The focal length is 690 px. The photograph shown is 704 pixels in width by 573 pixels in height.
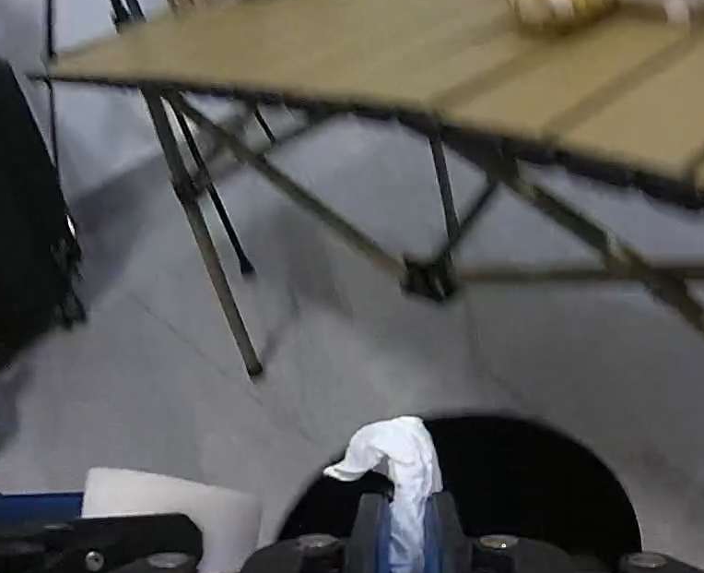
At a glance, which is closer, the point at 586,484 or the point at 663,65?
the point at 663,65

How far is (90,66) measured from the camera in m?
0.655

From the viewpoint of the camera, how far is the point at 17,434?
101.2 cm

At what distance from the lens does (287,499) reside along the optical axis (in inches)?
30.34

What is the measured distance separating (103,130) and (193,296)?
2.092ft

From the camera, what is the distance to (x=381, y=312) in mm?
1018

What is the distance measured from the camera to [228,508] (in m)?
0.195

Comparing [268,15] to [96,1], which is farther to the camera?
[96,1]

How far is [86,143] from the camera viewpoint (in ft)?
5.065

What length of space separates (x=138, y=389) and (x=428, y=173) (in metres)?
0.700

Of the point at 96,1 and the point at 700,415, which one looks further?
the point at 96,1

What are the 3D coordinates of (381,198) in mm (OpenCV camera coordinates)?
(55, -169, 1316)

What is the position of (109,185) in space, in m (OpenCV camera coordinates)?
(-0.599, -0.254, 1.607)

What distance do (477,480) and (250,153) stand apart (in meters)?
0.348

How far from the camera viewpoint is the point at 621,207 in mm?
1099

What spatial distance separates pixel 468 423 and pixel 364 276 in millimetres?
684

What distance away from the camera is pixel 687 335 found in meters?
0.816

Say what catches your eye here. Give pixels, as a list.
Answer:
- tissue [404,479]
